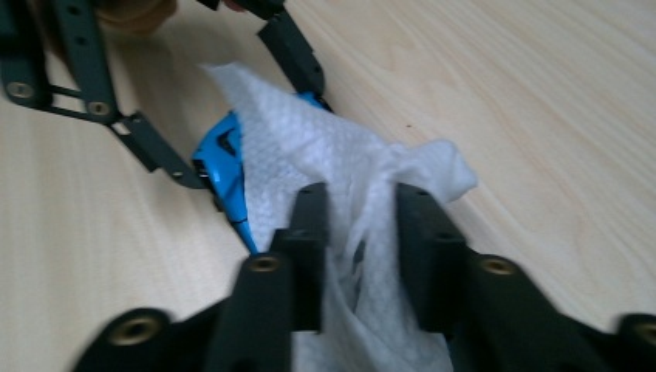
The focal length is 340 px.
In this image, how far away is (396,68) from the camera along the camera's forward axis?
0.645ft

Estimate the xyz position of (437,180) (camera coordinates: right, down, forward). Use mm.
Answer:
(34, -2, 106)

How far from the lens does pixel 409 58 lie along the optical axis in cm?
20.0

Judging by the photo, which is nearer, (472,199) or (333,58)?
(472,199)

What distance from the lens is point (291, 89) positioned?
0.635ft

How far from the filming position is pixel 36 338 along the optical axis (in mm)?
135

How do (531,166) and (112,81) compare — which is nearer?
(112,81)

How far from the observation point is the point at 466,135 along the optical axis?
0.170 meters

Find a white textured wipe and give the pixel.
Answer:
(341, 172)

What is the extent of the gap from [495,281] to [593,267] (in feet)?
0.356

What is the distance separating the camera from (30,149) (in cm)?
18.3

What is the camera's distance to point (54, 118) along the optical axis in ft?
0.635

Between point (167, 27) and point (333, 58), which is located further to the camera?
point (167, 27)

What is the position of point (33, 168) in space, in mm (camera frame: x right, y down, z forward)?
(-156, -9, 177)

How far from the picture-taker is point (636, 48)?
193mm

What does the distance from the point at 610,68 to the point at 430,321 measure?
0.201 meters

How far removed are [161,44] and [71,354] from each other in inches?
7.20

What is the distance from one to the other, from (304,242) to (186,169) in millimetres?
88
